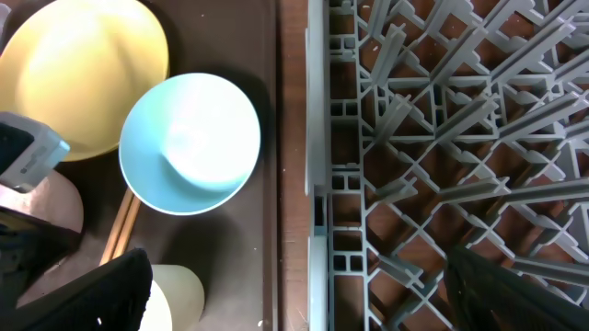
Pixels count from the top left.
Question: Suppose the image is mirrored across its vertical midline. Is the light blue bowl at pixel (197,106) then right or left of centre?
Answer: right

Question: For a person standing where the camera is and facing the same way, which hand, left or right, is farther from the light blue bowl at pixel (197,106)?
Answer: right

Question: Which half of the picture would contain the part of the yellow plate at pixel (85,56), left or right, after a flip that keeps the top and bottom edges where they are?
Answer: right

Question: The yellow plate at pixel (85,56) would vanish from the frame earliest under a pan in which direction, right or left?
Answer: right

